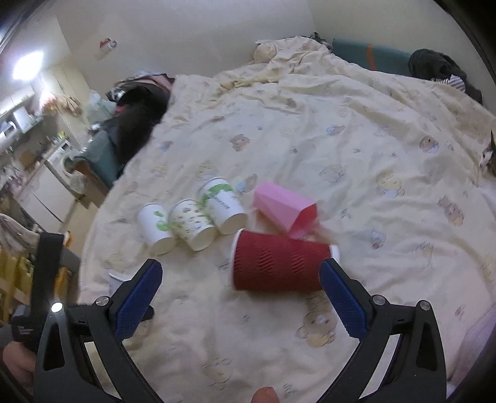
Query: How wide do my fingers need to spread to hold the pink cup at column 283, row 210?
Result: 5.9 cm
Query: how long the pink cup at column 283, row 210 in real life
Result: 11.6 cm
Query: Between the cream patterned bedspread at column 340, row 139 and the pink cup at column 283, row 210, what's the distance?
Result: 26.2 cm
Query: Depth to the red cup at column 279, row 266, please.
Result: 20.9 cm
